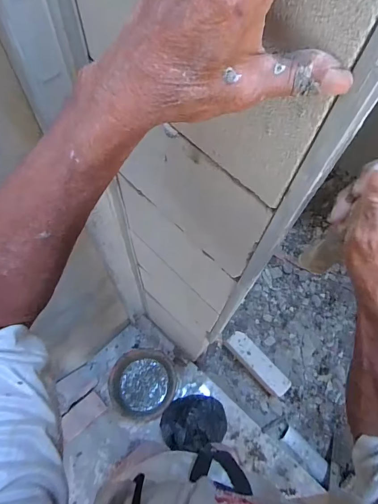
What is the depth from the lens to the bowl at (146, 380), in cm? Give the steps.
Opposite edges: (142, 348), (142, 422)
Physical span parallel to the image plane ≈ 27.8 cm
Span in the image = 422 - 348 = 74 px
Focal length ≈ 340 px
Depth = focal length · physical span / span in the image = 340 · 27.8 / 74 = 127.7 cm
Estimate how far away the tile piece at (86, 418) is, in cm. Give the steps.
Opposite edges: (63, 435), (102, 401)
Physical span parallel to the image plane ≈ 19.5 cm
Span in the image = √((102 - 63)² + (435 - 401)²) = 52 px
Depth = focal length · physical span / span in the image = 340 · 19.5 / 52 = 127.5 cm
